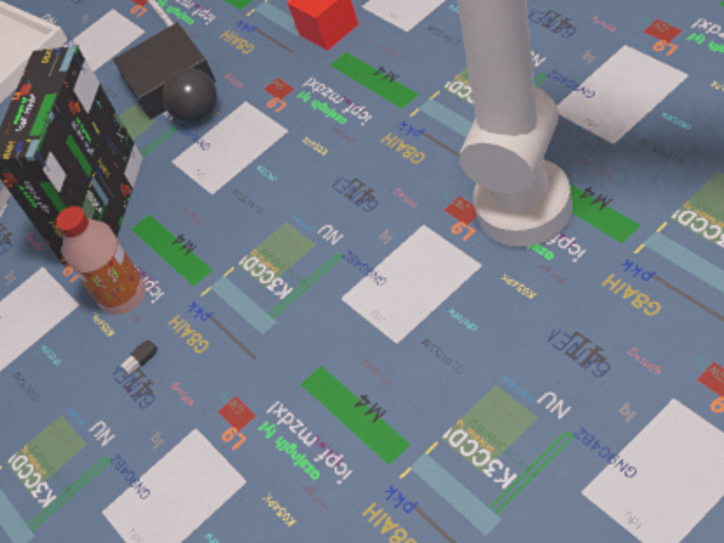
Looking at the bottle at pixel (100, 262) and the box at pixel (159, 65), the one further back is the box.
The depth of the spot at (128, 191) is 1319 millimeters.
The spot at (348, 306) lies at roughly 1156 millimeters from the camera.
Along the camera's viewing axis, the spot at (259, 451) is 1081 millimeters out.
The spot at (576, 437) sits 1016 millimeters from the camera.
